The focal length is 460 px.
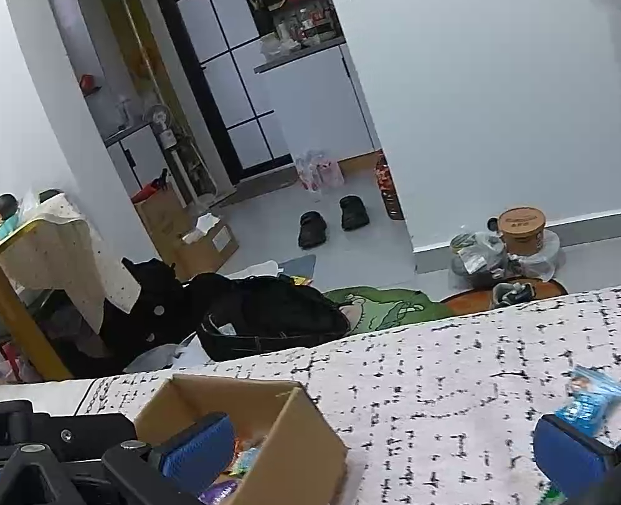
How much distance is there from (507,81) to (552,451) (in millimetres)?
1243

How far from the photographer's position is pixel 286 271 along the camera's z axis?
1.841 meters

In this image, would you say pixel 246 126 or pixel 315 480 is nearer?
pixel 315 480

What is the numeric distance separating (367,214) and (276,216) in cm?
64.4

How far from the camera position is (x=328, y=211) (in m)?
2.234

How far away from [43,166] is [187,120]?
1723mm

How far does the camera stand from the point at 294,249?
6.557 ft

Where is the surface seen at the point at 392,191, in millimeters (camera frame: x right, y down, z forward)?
(312, -239, 1786)

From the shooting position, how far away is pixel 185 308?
1609 millimetres

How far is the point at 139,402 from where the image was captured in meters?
0.582

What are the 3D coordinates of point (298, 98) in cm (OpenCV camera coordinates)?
(-8.9, -86.5, 253.8)

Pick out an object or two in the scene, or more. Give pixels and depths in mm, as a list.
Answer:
- patterned bed cover (433,380): 399 mm
- open cardboard box (302,455): 299 mm
- cloth-covered side table (34,262): 1321 mm
- blue packet (592,396): 273 mm

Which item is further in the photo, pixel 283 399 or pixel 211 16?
pixel 211 16

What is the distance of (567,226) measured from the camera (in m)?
1.249

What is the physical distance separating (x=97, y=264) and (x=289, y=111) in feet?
5.651

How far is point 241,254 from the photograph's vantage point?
7.298ft

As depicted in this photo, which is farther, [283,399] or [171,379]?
[171,379]

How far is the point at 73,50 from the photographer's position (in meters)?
2.725
